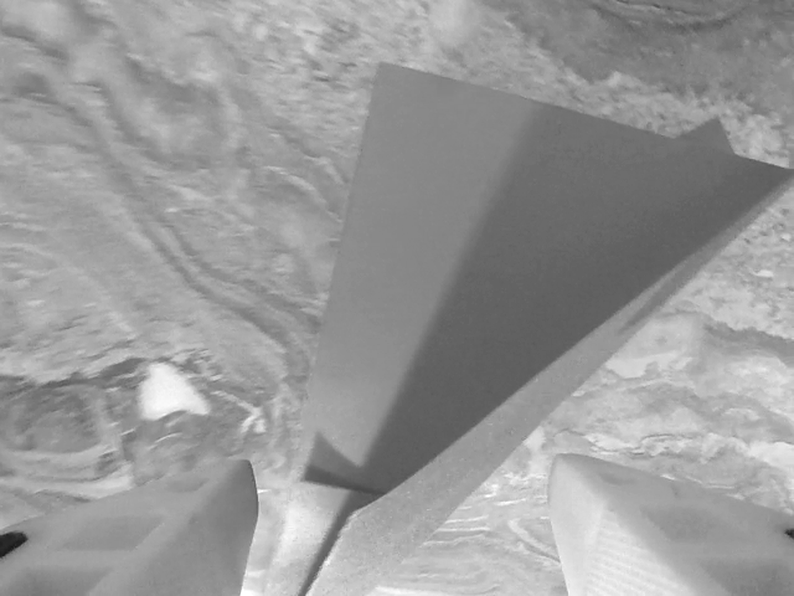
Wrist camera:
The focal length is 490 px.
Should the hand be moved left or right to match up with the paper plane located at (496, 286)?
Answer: Right
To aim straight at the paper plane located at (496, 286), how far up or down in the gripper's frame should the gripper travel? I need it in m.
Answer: Up by 0.022m
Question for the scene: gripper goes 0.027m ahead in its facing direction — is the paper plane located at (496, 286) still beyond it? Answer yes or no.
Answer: Yes
